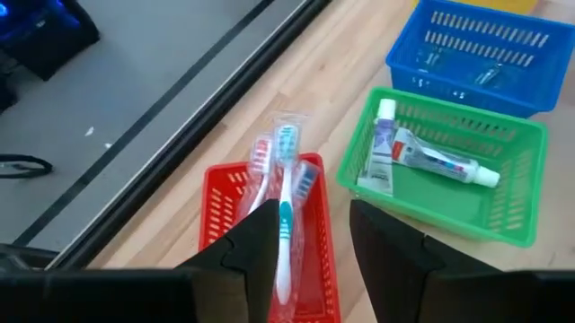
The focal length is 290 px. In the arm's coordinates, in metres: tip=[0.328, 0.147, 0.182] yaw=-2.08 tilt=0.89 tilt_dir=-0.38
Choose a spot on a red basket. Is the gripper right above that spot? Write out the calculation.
Red basket: pixel (315, 260)
Where the gripper would land: (330, 277)
Offset right in the picture ~ -0.014 m
Offset up in the picture ~ 0.022 m
Picture right, in the arm's axes = (cos(yaw), sin(yaw)) = (cos(-2.08), sin(-2.08)) = (-0.487, -0.873)
Picture up, in the arm's axes = (-sin(yaw), cos(yaw)) = (0.873, -0.487)
Move = offset right * picture right + offset up * picture up = -0.014 * (-0.487, -0.873) + 0.022 * (0.873, -0.487) = (0.026, 0.002) m
New position = tip + move = (0.328, 0.147) + (0.026, 0.002) = (0.354, 0.149) m
Length of the move = sqrt(0.026**2 + 0.002**2) = 0.026 m
Lined up (within 0.02 m)? 0.026 >= 0.02, so no
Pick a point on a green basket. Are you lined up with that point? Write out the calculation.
Green basket: pixel (449, 179)
Where the gripper would land: (330, 277)
Offset right in the picture ~ 0.125 m
Offset up in the picture ~ 0.095 m
Picture right, in the arm's axes = (cos(yaw), sin(yaw)) = (cos(-2.08), sin(-2.08)) = (-0.487, -0.873)
Picture up, in the arm's axes = (-sin(yaw), cos(yaw)) = (0.873, -0.487)
Move = offset right * picture right + offset up * picture up = 0.125 * (-0.487, -0.873) + 0.095 * (0.873, -0.487) = (0.022, -0.155) m
New position = tip + move = (0.328, 0.147) + (0.022, -0.155) = (0.350, -0.008) m
Length of the move = sqrt(0.022**2 + (-0.155)**2) = 0.157 m
Lined up (within 0.02 m)? 0.157 >= 0.02, so no
